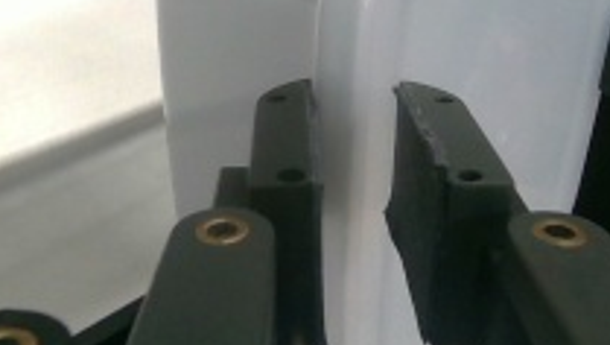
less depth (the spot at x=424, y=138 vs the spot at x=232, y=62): the spot at x=424, y=138
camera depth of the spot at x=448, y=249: 81mm
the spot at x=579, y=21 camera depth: 184mm
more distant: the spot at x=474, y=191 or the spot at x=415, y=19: the spot at x=415, y=19
